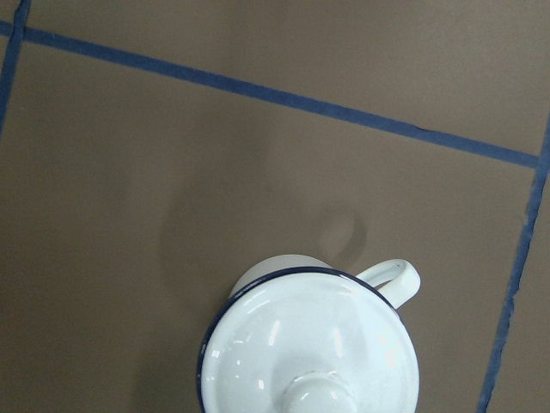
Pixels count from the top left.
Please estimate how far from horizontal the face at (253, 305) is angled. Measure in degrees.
19
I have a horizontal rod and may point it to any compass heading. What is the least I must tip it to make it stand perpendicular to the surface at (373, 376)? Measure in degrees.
76
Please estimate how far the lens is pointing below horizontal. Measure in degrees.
88
